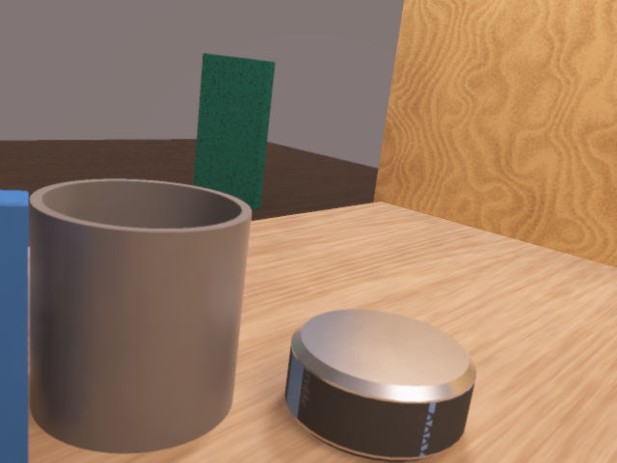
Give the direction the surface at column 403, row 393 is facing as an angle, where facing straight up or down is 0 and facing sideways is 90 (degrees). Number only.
45

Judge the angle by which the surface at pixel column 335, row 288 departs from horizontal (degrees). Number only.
0

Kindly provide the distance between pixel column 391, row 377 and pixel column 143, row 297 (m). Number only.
0.104

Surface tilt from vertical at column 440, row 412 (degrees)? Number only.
0

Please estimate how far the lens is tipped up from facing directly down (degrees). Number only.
75

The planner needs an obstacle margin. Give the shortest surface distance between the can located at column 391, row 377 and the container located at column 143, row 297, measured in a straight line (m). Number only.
0.024

